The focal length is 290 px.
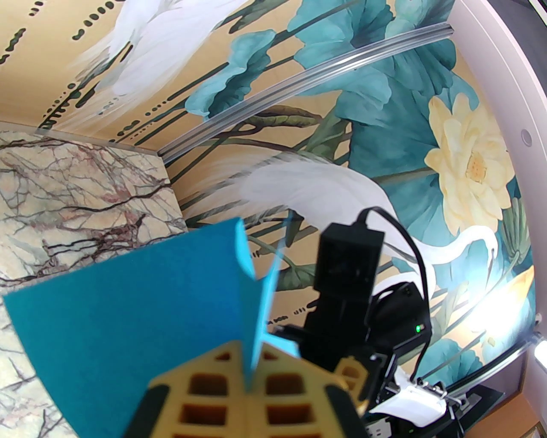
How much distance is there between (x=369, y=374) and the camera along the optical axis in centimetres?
14.1

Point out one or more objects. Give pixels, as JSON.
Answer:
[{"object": "broad wing", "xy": [128, 307]}]

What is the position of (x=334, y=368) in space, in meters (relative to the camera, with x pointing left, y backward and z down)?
(-0.061, -0.171, 0.111)

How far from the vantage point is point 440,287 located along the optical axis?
600 mm

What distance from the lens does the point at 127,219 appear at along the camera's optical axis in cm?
52.6

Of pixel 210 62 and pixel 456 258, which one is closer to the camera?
pixel 210 62

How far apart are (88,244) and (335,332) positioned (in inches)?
15.47

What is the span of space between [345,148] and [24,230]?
0.684 m

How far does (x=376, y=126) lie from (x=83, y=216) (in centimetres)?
67.3

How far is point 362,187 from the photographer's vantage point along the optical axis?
65.7cm

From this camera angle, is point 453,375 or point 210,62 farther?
point 453,375

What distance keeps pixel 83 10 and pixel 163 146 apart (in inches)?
20.91

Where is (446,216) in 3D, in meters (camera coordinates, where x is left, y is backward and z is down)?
(-0.511, -0.594, 0.015)

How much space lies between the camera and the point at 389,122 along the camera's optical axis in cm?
62.8

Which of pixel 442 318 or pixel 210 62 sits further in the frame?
pixel 442 318

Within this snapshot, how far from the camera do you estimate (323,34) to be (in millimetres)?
501

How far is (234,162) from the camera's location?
74.4 centimetres

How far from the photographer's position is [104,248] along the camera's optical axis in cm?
43.9
